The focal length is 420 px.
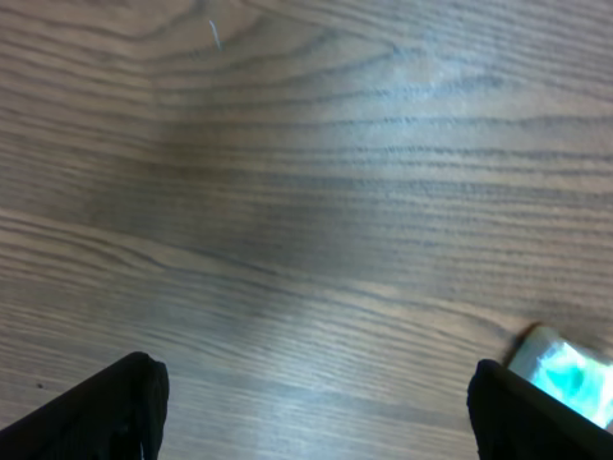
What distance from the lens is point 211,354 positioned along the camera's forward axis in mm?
240

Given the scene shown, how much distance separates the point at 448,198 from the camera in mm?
216

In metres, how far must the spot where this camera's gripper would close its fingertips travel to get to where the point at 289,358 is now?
0.15

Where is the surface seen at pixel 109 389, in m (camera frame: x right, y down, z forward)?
(-0.036, 0.029, 0.076)

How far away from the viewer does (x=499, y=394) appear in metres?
0.08

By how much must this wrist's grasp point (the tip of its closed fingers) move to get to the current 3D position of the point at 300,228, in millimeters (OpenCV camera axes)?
(-4, -35, 125)

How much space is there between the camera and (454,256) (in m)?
0.22

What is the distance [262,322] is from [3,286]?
0.14 meters

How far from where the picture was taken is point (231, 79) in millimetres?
201

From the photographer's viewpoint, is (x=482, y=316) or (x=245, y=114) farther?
(x=482, y=316)

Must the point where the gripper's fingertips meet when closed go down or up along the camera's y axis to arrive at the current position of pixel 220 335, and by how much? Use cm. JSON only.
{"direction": "down", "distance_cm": 2.6}

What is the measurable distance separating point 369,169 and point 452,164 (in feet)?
0.14

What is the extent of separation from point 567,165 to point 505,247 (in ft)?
0.17

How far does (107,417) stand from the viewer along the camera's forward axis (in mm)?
75

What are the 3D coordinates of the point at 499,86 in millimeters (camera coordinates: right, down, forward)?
(95, -71, 202)

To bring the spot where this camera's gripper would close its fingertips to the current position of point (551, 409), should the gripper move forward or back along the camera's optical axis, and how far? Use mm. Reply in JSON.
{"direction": "back", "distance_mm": 27}

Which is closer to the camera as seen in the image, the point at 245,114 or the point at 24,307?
the point at 245,114

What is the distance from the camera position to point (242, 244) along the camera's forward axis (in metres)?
0.22

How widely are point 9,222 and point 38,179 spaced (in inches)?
1.18

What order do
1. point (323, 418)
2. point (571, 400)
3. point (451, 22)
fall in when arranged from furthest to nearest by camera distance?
point (323, 418)
point (571, 400)
point (451, 22)

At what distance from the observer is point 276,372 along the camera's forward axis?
24.3cm

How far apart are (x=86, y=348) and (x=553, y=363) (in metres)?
0.26

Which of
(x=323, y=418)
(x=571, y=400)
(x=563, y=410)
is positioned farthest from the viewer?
(x=323, y=418)

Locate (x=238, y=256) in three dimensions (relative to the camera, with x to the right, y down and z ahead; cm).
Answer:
(-3.7, 1.4, 22.4)

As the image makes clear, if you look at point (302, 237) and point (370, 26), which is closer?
point (370, 26)

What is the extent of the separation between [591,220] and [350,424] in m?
0.18

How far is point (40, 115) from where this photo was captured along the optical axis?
206mm
